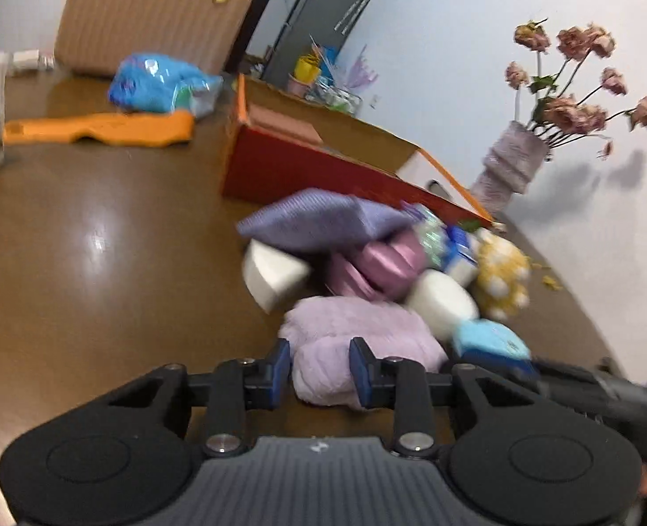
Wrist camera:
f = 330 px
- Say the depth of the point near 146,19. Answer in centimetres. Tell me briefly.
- 33.0 cm or so.
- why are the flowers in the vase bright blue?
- They aren't blue, the flowers are a dusty pink.
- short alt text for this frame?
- Gripper facing a cluttered tabletop pile
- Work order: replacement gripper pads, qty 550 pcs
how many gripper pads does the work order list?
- It lists 550 pcs.
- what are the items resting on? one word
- Table
